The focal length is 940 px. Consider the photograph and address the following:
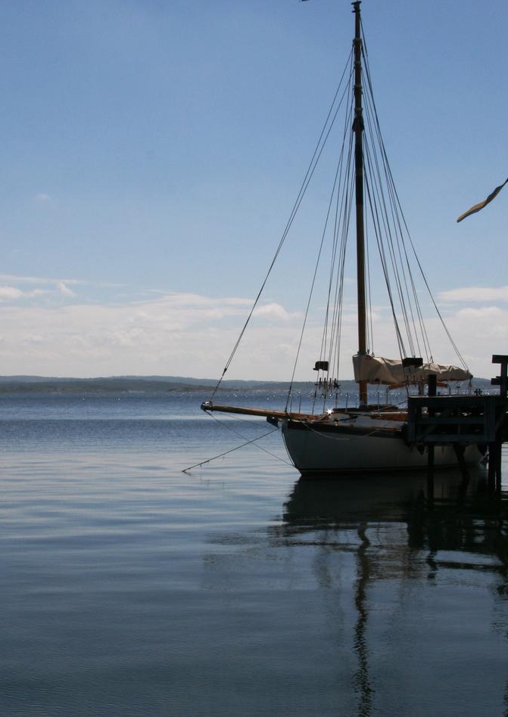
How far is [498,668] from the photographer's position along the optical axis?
10.3 m

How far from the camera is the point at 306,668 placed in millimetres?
10325

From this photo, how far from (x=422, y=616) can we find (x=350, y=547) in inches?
255

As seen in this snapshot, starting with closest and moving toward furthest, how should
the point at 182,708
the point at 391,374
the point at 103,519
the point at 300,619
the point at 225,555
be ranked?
the point at 182,708 < the point at 300,619 < the point at 225,555 < the point at 103,519 < the point at 391,374

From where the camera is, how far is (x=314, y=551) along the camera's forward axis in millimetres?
18531

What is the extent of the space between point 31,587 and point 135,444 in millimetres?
46081

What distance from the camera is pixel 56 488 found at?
3036 centimetres

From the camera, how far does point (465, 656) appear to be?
10751 mm

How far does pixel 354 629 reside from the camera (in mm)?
12101

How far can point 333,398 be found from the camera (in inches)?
1667

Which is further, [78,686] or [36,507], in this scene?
[36,507]

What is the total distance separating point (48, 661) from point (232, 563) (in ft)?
22.3

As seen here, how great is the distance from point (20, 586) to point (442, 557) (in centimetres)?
822

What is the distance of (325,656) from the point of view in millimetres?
10823

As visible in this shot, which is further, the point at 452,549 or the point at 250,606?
the point at 452,549

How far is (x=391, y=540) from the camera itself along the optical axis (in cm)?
2022

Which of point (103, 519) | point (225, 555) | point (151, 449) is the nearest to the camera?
point (225, 555)

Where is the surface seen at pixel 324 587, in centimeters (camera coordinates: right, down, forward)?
(113, 369, 1488)

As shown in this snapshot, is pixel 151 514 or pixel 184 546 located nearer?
pixel 184 546

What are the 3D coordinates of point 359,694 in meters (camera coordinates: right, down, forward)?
(1.09, 3.44, 9.40)

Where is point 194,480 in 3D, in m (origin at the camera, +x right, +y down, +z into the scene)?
(-2.17, 4.51, 34.11)

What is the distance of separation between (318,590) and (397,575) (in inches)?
78.3

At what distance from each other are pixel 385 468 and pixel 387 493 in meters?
4.96
